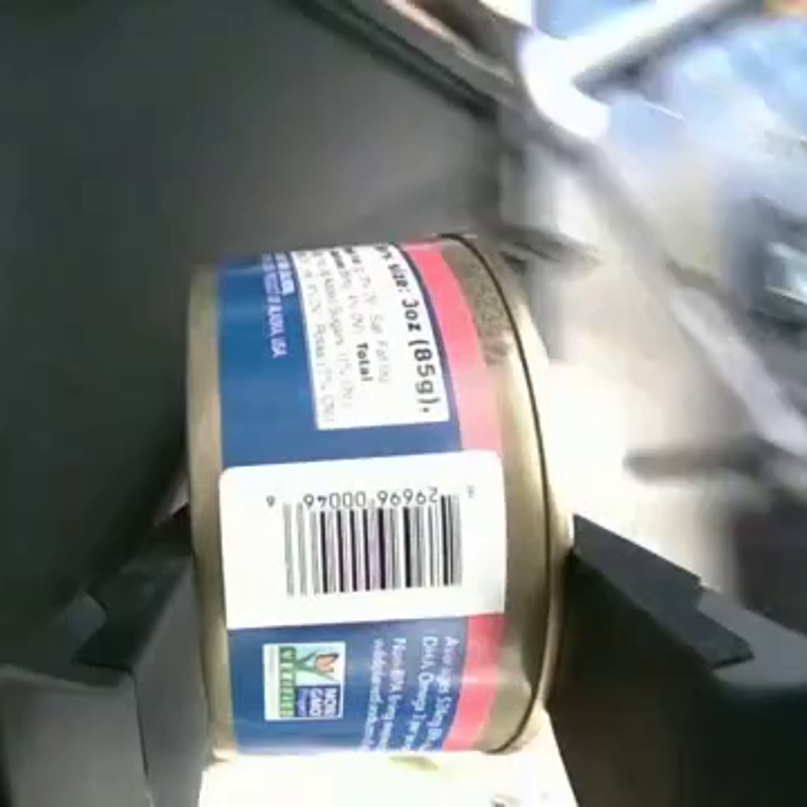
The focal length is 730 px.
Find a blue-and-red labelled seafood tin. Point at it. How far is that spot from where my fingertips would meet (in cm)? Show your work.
Where the fingertips would meet: pixel (382, 531), depth ≈ 10.9 cm
Blue-and-red labelled seafood tin: pixel (379, 530), depth ≈ 8.3 cm
Ahead = object depth - fingertip depth = 8.3 - 10.9 = -2.6 cm
Right of the fingertips ≈ -0.3 cm
Down from the fingertips ≈ -0.5 cm
Straight-line distance = sqrt(ahead^2 + right^2 + down^2) = sqrt((-2.6)^2 + (-0.3)^2 + (-0.5)^2) = 2.7 cm
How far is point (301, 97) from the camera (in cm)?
42.3
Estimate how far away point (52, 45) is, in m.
0.336
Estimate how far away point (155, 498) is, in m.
0.329
